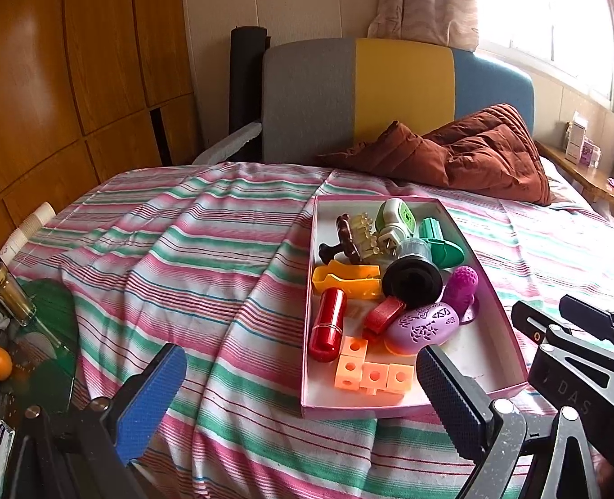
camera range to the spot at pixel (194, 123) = 127.8 cm
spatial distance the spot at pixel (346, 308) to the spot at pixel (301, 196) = 24.7 cm
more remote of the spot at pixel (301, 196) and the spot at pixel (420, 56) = the spot at pixel (420, 56)
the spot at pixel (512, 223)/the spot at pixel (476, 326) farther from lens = the spot at pixel (512, 223)
